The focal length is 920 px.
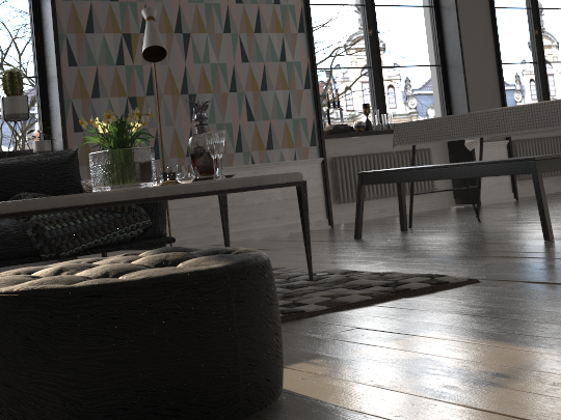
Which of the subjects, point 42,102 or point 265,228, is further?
point 265,228

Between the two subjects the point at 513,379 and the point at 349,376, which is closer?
the point at 513,379

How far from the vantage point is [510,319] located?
2880 millimetres

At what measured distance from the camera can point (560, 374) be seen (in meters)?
2.16

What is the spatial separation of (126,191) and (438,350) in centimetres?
158

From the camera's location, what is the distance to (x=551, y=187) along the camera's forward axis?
993 cm

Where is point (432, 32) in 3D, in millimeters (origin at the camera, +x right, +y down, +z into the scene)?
(1503, -1751, 8998)

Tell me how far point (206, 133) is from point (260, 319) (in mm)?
2401

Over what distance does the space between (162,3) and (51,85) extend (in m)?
1.12

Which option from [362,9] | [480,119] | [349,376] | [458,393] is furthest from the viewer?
[362,9]

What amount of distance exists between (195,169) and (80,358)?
8.82 feet

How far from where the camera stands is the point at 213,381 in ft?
6.18

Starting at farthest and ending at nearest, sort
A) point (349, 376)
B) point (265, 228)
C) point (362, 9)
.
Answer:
point (362, 9) → point (265, 228) → point (349, 376)

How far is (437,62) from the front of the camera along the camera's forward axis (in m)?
8.99

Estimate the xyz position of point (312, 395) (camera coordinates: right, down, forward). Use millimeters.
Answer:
(71, 424, 2181)

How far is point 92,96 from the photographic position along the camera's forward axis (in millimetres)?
6702

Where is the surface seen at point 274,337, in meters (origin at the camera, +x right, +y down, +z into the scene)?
(-0.01, 0.28, 2.07)

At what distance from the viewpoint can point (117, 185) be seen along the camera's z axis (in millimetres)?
3909

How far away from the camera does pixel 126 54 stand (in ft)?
22.5

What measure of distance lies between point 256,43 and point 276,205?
1359 millimetres

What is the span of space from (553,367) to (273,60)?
567 cm

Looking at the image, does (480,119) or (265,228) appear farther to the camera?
(265,228)

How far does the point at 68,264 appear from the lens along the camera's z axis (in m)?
2.14
